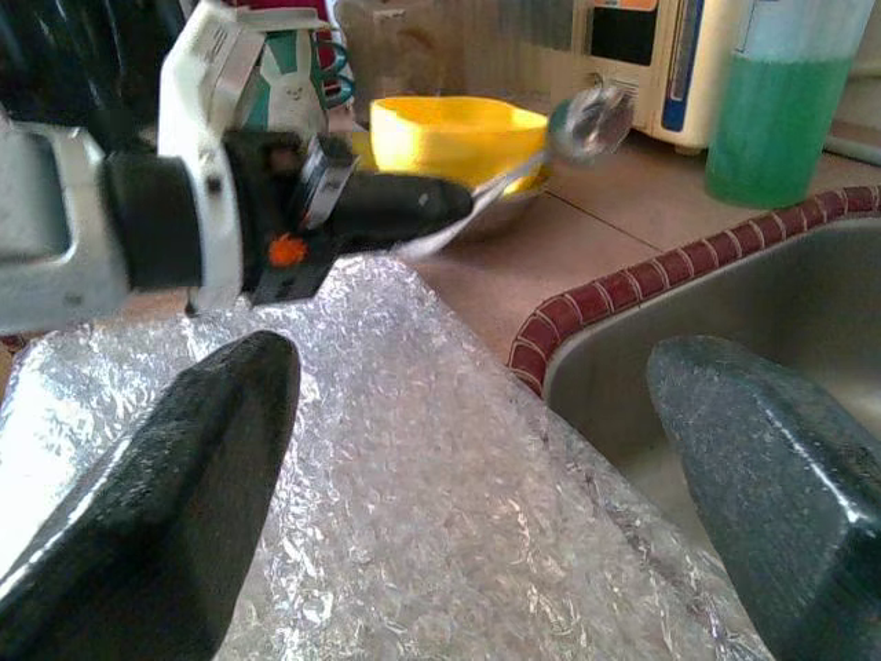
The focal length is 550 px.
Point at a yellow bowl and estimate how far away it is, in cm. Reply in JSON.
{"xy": [460, 138], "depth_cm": 27.3}
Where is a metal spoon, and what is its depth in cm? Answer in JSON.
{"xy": [588, 124], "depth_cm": 29.6}
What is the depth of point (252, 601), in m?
0.136
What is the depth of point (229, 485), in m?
0.068
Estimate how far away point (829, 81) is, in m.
0.288
